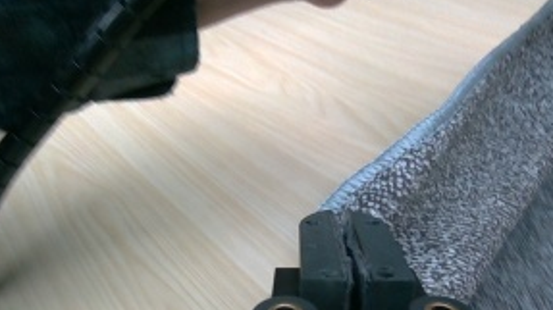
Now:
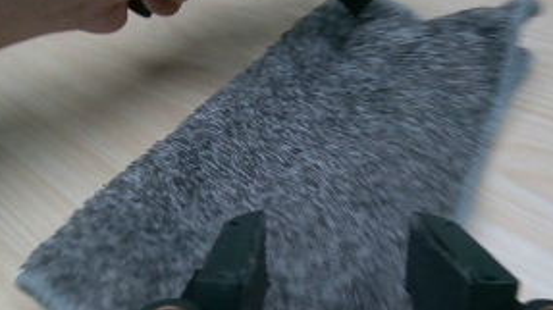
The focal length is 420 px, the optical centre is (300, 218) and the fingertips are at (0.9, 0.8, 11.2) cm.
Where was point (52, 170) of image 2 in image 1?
[244, 255]
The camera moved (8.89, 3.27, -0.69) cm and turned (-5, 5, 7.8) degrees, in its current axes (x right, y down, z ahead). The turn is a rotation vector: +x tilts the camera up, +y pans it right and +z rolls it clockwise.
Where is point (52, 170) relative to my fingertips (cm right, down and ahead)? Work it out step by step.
Match in image 1: (244, 255)
Lens distortion: small
With the camera's turn undone = (244, 255) rotated by (5, -5, -7.8) degrees = (210, 228)
Parallax in x = 210 − 52 = 158 px
Pixels from centre = 210 − 300 = -90 px
Depth = (focal length × move right − pixels from centre × move ahead) ÷ parallax = (420 × 8.89 − (-90) × (-0.69)) ÷ 158 = (3733.8 − 62.1) ÷ 158 = 3671.7 ÷ 158 = 23.2 cm
Right of the camera = (x − centre x) × depth ÷ focal length = (52 − 300) × 23.2 ÷ 420 = -13.7 cm
Down from the camera = (y − centre y) × depth ÷ focal length = (170 − 218) × 23.2 ÷ 420 = -2.7 cm
From the fingertips = (right, down, depth) − fingertips = (-13.7, -2.7, 23.2) − (0.9, 0.8, 11.2) = (-14.6, -3.5, 12.0) cm
Between the fingers? no
